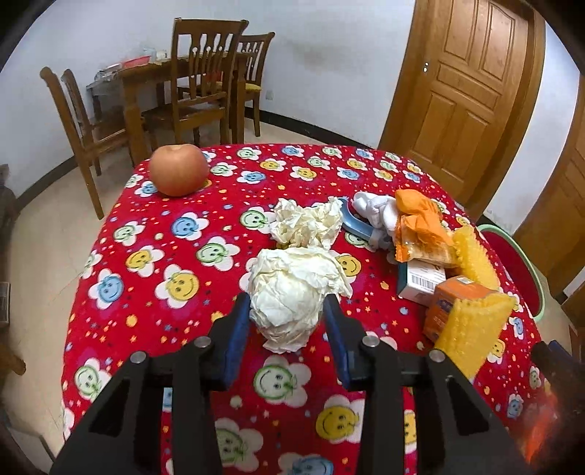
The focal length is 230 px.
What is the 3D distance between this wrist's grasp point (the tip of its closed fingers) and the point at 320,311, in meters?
0.024

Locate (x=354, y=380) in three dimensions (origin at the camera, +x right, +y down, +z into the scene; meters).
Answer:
(0.021, 0.045, 0.061)

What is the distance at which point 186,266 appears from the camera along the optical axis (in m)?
0.182

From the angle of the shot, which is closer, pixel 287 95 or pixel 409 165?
pixel 409 165

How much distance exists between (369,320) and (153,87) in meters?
2.514

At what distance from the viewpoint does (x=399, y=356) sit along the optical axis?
0.226ft

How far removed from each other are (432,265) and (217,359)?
0.688 feet

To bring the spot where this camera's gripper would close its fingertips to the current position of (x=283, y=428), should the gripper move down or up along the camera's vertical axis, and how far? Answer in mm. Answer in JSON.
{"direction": "down", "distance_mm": 83}

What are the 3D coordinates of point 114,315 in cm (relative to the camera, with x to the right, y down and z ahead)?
(-14.4, 6.0, 13.6)

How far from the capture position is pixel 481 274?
0.492ft

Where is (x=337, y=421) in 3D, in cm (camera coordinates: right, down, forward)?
(3.1, 11.7, 11.0)

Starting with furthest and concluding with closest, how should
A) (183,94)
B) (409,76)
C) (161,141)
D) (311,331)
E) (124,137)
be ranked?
(183,94) → (161,141) → (409,76) → (124,137) → (311,331)

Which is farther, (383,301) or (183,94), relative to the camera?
(183,94)

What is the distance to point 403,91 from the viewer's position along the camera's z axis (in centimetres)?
114.7

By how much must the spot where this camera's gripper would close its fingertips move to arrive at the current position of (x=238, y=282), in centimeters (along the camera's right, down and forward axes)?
(-4.2, -0.1, 4.9)

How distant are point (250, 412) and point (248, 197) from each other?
219 mm

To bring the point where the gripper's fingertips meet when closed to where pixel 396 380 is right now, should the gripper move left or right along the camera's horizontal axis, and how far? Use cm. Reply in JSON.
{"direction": "right", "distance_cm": 3.2}

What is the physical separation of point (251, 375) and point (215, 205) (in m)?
0.180

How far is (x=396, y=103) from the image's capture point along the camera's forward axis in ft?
4.054

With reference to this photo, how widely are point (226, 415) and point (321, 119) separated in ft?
6.493

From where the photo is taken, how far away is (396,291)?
7.40 inches

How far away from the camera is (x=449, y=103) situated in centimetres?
112.8

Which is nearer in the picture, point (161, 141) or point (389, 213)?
point (389, 213)

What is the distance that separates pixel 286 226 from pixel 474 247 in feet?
0.611

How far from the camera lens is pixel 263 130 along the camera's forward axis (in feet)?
6.078

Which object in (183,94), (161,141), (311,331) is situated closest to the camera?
(311,331)

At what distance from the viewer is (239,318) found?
90 mm
